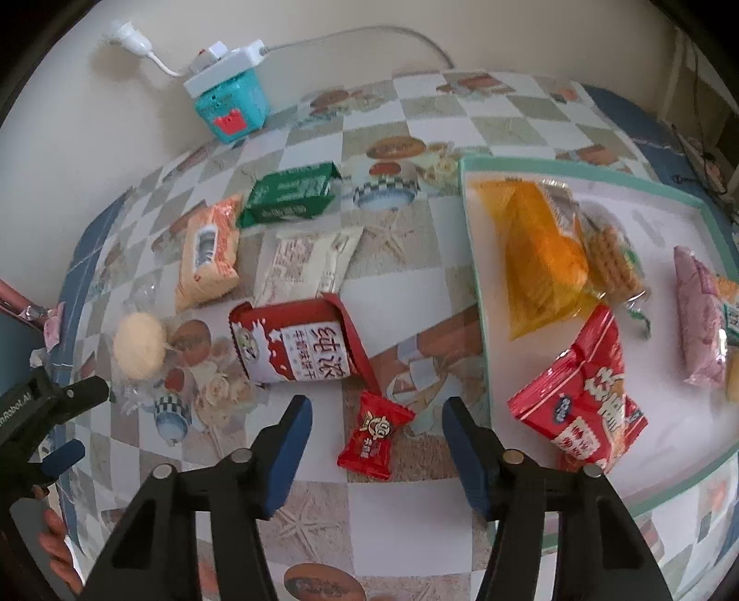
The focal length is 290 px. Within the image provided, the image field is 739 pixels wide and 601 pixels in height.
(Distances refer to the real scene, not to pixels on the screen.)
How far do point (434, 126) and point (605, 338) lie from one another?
9.57 inches

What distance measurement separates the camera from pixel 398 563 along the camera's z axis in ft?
0.385

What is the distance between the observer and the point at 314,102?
0.292 metres

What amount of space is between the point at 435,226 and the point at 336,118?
208 mm

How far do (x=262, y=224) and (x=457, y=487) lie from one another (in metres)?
0.239

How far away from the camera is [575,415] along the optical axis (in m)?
0.091

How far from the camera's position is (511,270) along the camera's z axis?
0.479ft

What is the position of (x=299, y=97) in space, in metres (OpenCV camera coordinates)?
(-0.111, -0.338, 0.310)

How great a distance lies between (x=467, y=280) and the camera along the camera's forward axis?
0.166 metres

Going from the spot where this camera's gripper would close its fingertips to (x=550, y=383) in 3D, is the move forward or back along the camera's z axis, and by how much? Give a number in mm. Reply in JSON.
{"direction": "back", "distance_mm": 29}

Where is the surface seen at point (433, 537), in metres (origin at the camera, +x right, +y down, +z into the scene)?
(0.032, 0.114, 0.120)

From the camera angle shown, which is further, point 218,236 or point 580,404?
point 218,236

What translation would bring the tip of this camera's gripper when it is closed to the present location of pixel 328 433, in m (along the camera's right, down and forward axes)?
(-0.027, 0.024, 0.022)

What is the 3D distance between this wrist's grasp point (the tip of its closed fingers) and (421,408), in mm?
31

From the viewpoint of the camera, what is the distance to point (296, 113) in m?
0.290

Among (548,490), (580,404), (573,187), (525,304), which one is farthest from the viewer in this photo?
(573,187)

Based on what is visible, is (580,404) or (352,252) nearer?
(580,404)

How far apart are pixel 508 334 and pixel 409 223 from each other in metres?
0.101

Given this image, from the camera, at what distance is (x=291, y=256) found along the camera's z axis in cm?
17.4

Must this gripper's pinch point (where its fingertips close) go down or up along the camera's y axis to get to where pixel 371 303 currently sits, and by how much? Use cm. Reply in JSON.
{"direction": "up", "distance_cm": 5.0}

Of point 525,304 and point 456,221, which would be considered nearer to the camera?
point 525,304

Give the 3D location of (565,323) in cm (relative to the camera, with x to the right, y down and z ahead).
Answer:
(11.3, -0.2, 14.1)

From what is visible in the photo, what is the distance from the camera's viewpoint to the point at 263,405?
0.539 feet

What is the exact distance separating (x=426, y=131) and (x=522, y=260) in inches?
7.04

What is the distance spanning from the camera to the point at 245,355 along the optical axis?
0.144m

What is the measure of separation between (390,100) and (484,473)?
0.363 meters

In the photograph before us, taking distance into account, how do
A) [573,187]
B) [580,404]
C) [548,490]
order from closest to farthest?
[548,490] → [580,404] → [573,187]
